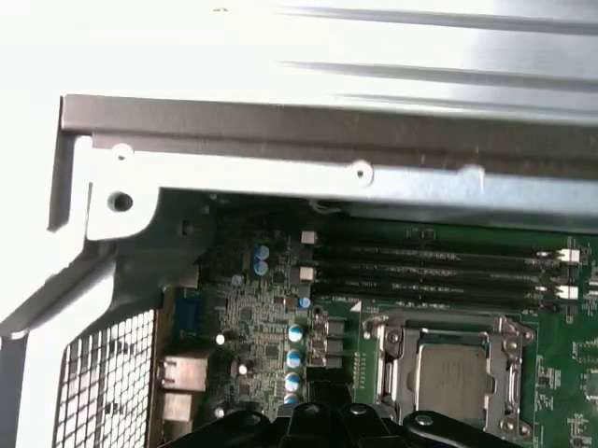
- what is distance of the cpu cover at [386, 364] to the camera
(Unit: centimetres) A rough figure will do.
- I'd say 22cm.
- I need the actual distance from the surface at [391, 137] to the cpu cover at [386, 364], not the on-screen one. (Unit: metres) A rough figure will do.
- 0.17m or so.
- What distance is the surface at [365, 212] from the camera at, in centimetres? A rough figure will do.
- Somewhere near 22cm.
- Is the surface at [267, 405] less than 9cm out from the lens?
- No
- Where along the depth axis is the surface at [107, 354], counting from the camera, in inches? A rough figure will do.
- Around 6in.
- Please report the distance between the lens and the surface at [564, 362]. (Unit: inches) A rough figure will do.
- Looks like 9in.
